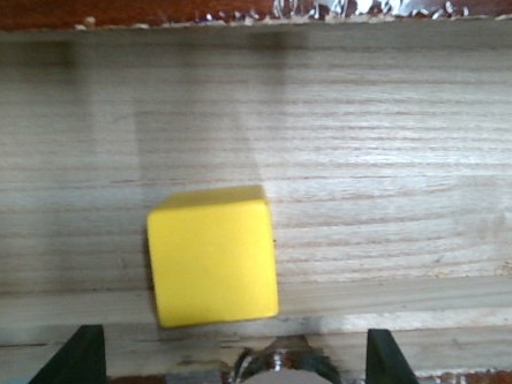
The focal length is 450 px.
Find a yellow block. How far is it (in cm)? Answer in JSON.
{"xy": [211, 241], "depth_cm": 18.1}
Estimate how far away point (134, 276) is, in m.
0.224
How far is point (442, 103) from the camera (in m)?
0.222
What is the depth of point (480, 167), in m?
0.227
